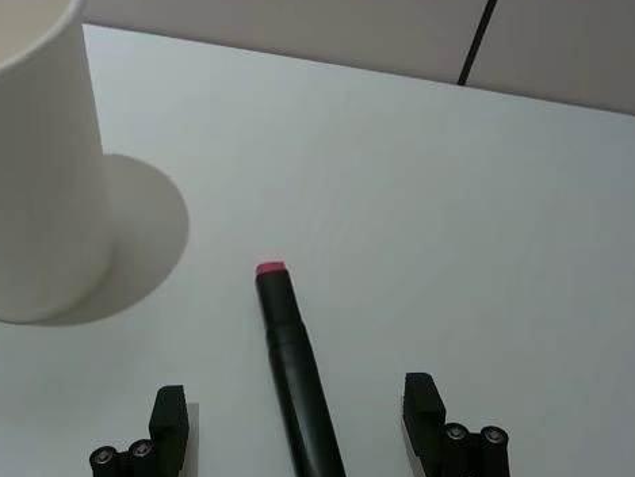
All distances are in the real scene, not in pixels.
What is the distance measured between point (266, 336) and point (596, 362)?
0.413ft

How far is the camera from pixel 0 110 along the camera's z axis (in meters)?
0.115

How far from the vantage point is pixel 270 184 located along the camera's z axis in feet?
0.808

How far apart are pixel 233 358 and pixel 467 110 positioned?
0.185 m

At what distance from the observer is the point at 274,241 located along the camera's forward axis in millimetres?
227

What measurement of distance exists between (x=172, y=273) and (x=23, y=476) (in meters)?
0.087

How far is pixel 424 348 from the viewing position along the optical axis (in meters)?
0.205

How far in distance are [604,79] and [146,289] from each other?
10.05 inches

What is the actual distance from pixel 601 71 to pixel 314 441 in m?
0.244

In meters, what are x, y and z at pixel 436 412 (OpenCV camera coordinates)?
(0.032, 0.048, 0.148)

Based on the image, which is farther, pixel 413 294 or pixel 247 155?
pixel 247 155

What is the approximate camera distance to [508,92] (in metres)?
0.305

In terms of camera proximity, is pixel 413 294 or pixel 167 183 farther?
pixel 167 183

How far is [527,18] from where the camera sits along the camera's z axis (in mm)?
269

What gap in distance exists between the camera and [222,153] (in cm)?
25.6

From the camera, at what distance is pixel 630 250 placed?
0.790 ft

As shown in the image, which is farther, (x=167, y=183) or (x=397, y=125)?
(x=397, y=125)

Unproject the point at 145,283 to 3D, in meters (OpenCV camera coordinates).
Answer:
(-0.069, 0.018, 0.208)

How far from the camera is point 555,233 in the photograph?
0.243 m

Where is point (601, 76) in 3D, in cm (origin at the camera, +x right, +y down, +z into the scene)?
(14.9, -8.5, 28.8)

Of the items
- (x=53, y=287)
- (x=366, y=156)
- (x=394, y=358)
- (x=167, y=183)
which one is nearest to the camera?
(x=53, y=287)

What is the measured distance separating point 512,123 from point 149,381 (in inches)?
8.69

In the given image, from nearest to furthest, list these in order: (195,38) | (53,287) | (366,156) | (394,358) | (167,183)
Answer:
(53,287) → (394,358) → (167,183) → (366,156) → (195,38)
